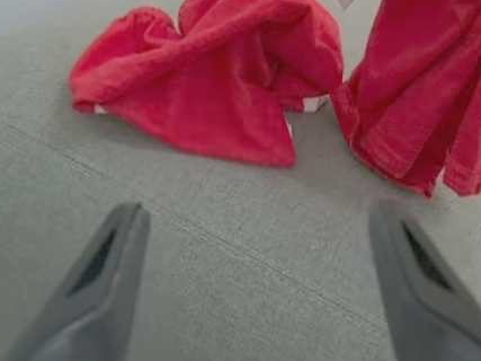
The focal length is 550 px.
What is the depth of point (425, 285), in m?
0.082
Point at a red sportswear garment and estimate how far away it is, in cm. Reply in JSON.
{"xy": [201, 81], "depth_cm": 39.6}
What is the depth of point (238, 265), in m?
0.359
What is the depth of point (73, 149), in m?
0.389
